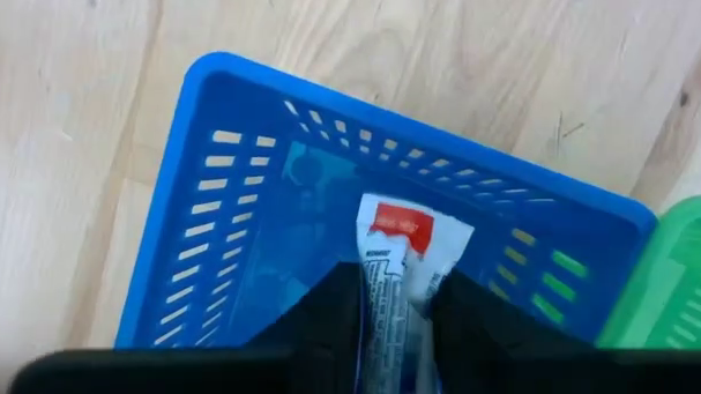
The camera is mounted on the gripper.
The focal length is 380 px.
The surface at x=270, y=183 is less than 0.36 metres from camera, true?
Yes.

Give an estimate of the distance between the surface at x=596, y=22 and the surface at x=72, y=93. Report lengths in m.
Estimated: 0.205 metres.

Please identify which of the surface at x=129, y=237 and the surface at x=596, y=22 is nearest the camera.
Closer: the surface at x=596, y=22

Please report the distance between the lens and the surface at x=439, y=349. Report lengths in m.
The camera is 0.088 metres from the surface at x=439, y=349.

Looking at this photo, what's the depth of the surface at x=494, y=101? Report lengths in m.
The surface at x=494, y=101 sits about 0.143 metres away.

